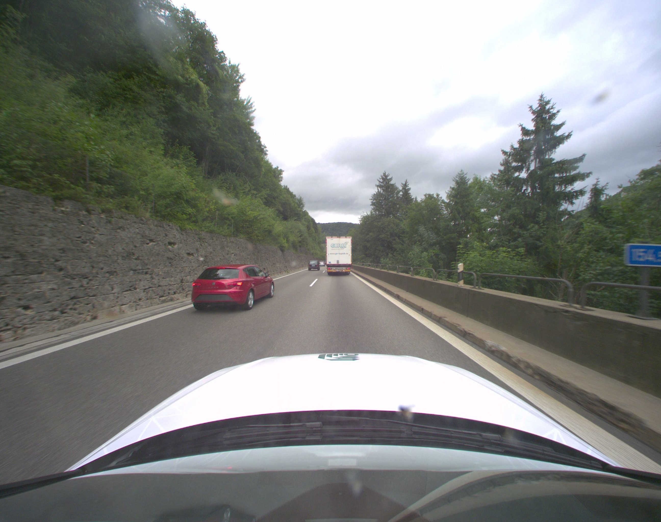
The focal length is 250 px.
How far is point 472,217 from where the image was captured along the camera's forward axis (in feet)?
81.0

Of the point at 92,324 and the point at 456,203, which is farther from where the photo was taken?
the point at 456,203

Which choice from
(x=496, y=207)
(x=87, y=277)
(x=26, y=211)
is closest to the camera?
(x=26, y=211)

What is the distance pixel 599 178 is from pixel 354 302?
1527cm

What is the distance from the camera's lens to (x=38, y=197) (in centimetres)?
570

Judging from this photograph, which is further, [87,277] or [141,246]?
[141,246]

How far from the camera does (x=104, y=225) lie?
286 inches

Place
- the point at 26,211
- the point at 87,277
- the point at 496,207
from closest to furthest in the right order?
the point at 26,211, the point at 87,277, the point at 496,207

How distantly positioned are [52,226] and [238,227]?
13.0m

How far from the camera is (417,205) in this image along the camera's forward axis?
3044 centimetres

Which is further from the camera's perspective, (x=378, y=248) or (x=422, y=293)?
(x=378, y=248)

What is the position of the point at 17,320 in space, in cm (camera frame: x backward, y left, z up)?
(-478, 613, -117)

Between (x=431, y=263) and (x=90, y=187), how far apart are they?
24.7 metres

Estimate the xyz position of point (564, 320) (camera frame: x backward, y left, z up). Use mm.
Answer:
(-3551, -3293, -867)

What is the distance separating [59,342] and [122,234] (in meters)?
4.12

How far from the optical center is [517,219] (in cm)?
1504

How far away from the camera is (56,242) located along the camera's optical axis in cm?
584

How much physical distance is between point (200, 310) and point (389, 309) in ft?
17.1

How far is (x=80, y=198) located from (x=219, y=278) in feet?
15.0

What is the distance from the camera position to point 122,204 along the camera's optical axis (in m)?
8.21

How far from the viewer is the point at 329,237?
2397 cm

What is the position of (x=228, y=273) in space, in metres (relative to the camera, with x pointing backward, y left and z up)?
(-6.65, 2.88, -0.37)

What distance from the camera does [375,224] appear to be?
4915cm
